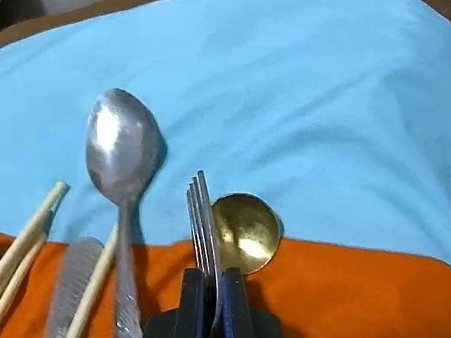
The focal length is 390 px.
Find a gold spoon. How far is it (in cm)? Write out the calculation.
Pixel: (247, 225)
Edge pixels: (241, 193), (256, 271)
Span in the image = sqrt((256 - 241)^2 + (271 - 193)^2) = 79 px
True span ≈ 2.8 cm
Depth = focal length * true span / span in the image = 390 * 2.8 / 79 = 13.8 cm
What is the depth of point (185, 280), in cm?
11.4
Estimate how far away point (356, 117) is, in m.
0.15
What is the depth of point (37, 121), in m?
0.21
